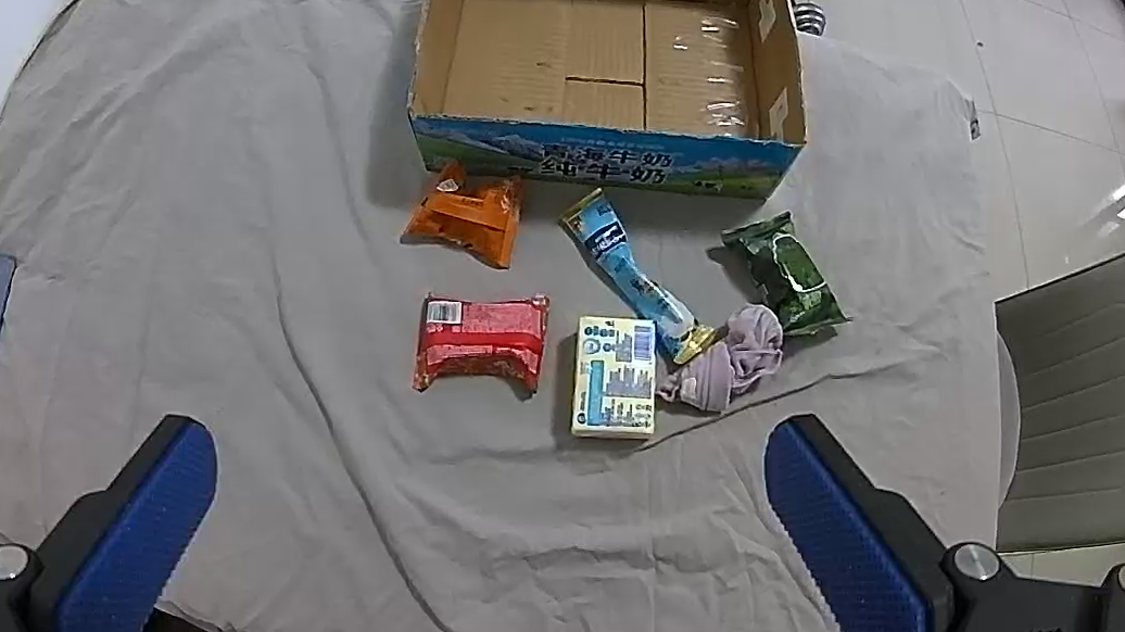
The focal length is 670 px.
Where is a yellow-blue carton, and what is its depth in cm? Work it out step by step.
Pixel: (615, 376)
Edge pixels: (612, 438), (616, 317)
Apparent size = √((616 - 612)² + (438 - 317)²) = 121 px
Actual size ≈ 9.3 cm
Distance from the camera = focal length · actual size / apparent size = 670 · 9.3 / 121 = 51.5 cm
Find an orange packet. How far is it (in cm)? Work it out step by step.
Pixel: (468, 217)
Edge pixels: (421, 201), (518, 227)
Apparent size = √((518 - 421)² + (227 - 201)²) = 100 px
Actual size ≈ 8.7 cm
Distance from the camera = focal length · actual size / apparent size = 670 · 8.7 / 100 = 58.3 cm
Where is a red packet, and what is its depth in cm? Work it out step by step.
Pixel: (480, 341)
Edge pixels: (417, 341), (545, 345)
Apparent size = √((545 - 417)² + (345 - 341)²) = 128 px
Actual size ≈ 10.3 cm
Distance from the camera = focal length · actual size / apparent size = 670 · 10.3 / 128 = 53.9 cm
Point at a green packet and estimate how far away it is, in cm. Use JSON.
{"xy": [783, 274], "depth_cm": 51.9}
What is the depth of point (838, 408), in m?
0.504
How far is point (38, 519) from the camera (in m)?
0.475
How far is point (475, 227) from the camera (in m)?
0.573
